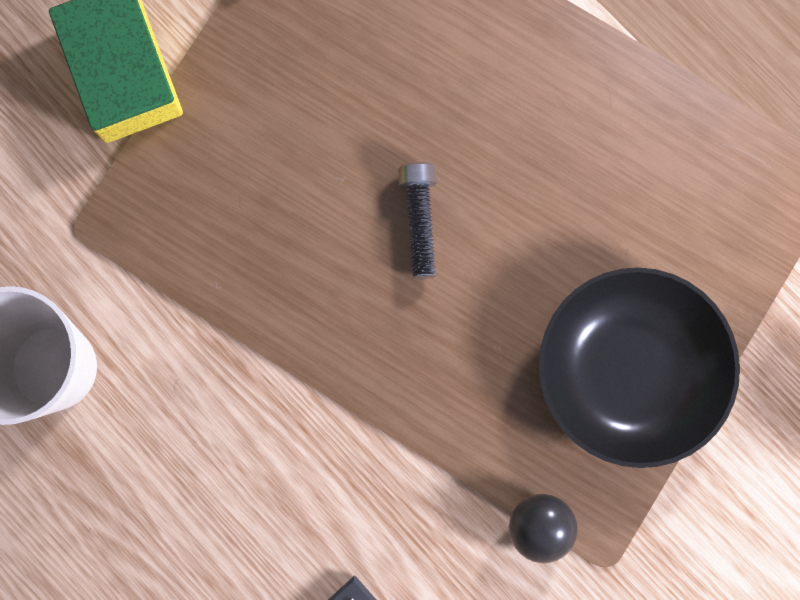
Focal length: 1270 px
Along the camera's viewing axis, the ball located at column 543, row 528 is 77.1 cm out.
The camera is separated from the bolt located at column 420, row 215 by 82.0 cm.
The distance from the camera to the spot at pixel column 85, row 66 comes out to 81.6 cm.
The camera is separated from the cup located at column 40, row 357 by 82.9 cm.
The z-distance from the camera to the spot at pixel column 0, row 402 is 77.9 cm.
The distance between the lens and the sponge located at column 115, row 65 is 81.6 cm.
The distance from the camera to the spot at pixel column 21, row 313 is 78.7 cm.
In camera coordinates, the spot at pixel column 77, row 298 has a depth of 83.8 cm.
